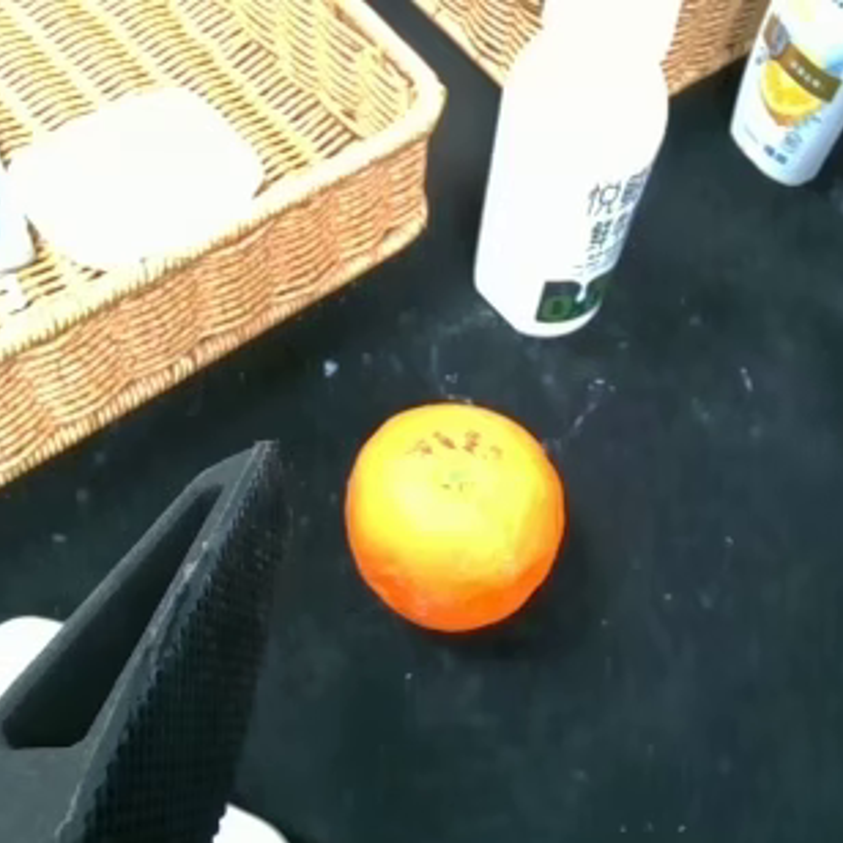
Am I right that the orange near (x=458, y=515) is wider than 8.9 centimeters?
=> Nope
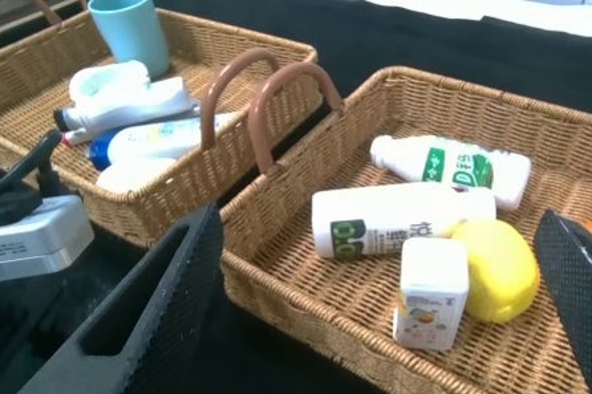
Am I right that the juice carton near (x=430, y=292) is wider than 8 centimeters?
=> Nope
